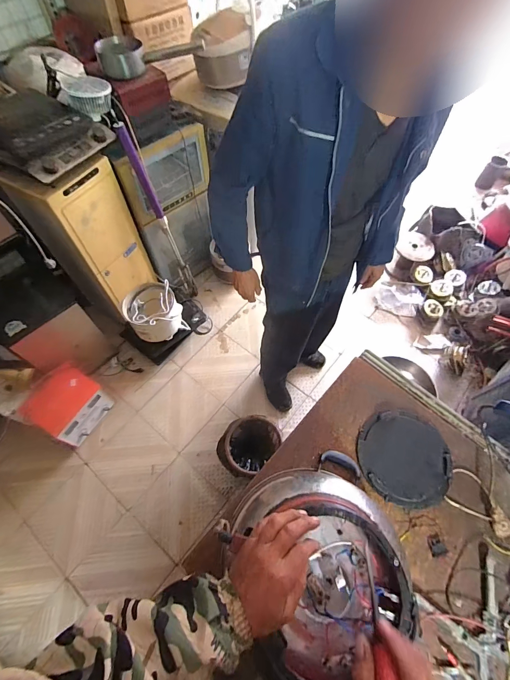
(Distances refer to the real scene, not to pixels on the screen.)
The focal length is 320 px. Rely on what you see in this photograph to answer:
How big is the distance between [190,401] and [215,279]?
73.5 cm

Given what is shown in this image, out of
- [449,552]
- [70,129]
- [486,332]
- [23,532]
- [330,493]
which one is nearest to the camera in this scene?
[330,493]

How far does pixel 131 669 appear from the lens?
33.3 centimetres

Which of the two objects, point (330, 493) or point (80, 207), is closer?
point (330, 493)

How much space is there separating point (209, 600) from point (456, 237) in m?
2.248

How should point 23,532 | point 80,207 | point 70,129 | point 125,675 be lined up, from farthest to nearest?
point 23,532 → point 80,207 → point 70,129 → point 125,675

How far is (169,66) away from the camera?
5.291ft

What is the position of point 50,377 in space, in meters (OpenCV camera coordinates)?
(-0.845, 0.153, 1.331)

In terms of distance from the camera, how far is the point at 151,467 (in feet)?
4.685

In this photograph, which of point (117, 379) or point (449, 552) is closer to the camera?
point (449, 552)

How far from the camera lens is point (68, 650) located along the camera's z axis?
35.5 centimetres

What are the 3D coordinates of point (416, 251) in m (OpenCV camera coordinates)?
(0.944, -0.518, 1.885)

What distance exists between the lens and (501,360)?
65.01 inches

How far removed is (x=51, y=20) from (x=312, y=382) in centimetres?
194.1

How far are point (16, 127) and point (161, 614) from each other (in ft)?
4.454

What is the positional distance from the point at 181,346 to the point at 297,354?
0.667m

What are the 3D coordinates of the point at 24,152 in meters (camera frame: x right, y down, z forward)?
(-0.663, -0.539, 0.927)

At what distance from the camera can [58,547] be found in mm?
1288

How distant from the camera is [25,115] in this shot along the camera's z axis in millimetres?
1066

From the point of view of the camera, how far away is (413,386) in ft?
2.612

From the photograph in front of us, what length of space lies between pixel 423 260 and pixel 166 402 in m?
1.656

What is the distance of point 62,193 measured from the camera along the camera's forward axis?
1078 mm

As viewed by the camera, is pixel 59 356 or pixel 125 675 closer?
pixel 125 675
